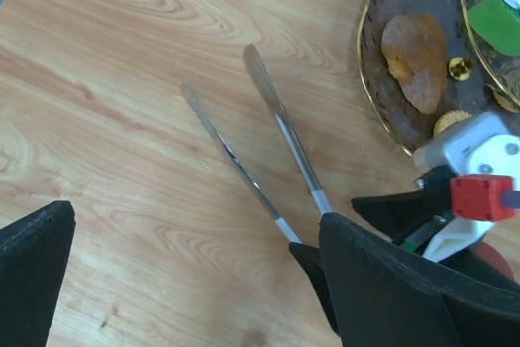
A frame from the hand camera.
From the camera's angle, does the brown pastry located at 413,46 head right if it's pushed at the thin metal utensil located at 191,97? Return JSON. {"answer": "no"}
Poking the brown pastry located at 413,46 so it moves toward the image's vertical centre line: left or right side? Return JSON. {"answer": "right"}
